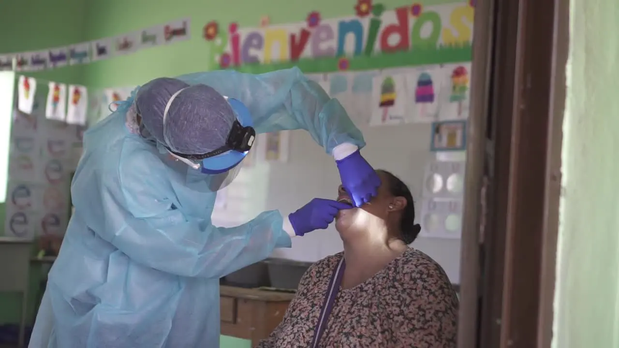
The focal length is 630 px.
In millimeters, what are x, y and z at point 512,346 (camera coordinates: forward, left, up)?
(723, -234, -199)

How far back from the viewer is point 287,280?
3262 mm

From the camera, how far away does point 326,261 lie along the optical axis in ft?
6.13

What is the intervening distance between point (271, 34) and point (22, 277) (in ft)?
7.21

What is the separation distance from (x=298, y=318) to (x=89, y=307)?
57cm

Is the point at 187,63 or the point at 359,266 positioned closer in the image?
the point at 359,266

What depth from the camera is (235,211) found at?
366 cm

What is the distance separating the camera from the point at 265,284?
327 centimetres

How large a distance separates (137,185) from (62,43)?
3.49m

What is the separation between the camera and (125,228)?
1584 mm

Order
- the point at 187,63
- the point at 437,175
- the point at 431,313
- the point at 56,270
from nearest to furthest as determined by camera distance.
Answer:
the point at 431,313 → the point at 56,270 → the point at 437,175 → the point at 187,63

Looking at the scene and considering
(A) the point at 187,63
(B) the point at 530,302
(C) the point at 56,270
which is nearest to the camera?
(B) the point at 530,302

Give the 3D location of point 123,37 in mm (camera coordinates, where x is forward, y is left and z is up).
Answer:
(3727, 1108, 812)

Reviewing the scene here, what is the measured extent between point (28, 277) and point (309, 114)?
293 centimetres

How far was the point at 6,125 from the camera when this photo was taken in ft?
14.2

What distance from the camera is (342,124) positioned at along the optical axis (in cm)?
179

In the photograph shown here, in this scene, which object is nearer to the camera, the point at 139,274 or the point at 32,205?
the point at 139,274

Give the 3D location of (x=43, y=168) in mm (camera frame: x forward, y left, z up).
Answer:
(4551, 1929, 37)

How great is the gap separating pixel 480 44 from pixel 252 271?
8.44 feet

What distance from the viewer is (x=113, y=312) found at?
5.33 feet

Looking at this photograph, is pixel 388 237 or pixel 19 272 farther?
pixel 19 272

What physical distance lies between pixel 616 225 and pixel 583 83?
307 millimetres

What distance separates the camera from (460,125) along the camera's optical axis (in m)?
2.92
